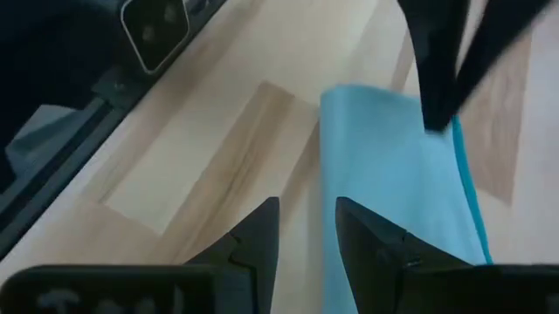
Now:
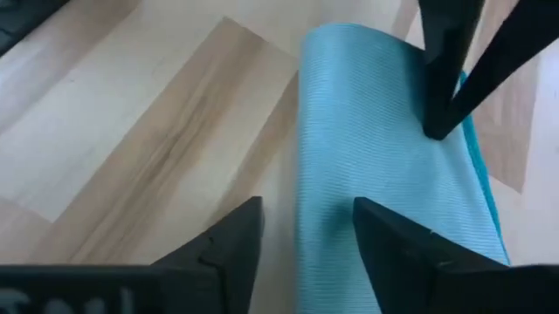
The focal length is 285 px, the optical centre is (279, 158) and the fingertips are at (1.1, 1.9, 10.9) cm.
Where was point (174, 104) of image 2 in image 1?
[232, 148]
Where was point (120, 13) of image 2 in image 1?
[192, 84]
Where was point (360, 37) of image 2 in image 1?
[365, 94]
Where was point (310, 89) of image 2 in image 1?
[328, 130]
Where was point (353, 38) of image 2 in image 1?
[359, 97]
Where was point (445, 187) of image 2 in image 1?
[435, 201]
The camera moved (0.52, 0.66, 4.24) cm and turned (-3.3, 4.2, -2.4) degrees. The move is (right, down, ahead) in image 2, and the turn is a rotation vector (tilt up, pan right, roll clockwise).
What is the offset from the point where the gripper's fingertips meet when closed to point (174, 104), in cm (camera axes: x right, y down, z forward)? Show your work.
Same point in image 1: (232, 148)
Lens distortion: small
With the camera's turn undone = (232, 148) rotated by (3.3, -4.2, 2.4) degrees = (211, 129)
Shift in x = 211 − 174 = 37 px
Pixels from centre = 211 − 279 = -68 px
Depth = (focal length × move right − pixels from centre × move ahead) ÷ shift = (285 × 0.52 − (-68) × 4.24) ÷ 37 = (148.2 − (-288.32)) ÷ 37 = 436.52 ÷ 37 = 11.8 cm
Right of the camera = (x − centre x) × depth ÷ focal length = (174 − 279) × 11.8 ÷ 285 = -4.3 cm
Down from the camera = (y − centre y) × depth ÷ focal length = (104 − 158) × 11.8 ÷ 285 = -2.2 cm
Offset = (right, down, depth) − fingertips = (-4.3, -2.2, 11.8) − (1.1, 1.9, 10.9) = (-5.4, -4.1, 0.9) cm
Is that point where the fingertips would close? no
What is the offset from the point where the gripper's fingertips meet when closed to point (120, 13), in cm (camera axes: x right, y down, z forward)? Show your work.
Same point in image 1: (192, 84)
Lens distortion: small
With the camera's turn undone = (192, 84) rotated by (3.3, -4.2, 2.4) degrees = (171, 60)
Shift in x = 171 − 120 = 51 px
Pixels from centre = 171 − 279 = -108 px
Depth = (focal length × move right − pixels from centre × move ahead) ÷ shift = (285 × 0.52 − (-108) × 4.24) ÷ 51 = (148.2 − (-457.92)) ÷ 51 = 606.12 ÷ 51 = 11.9 cm
Right of the camera ≈ -6.7 cm
Down from the camera ≈ -6.2 cm
Offset = (right, down, depth) − fingertips = (-6.7, -6.2, 11.9) − (1.1, 1.9, 10.9) = (-7.8, -8.1, 1.0) cm
Is that point where the fingertips would close? no
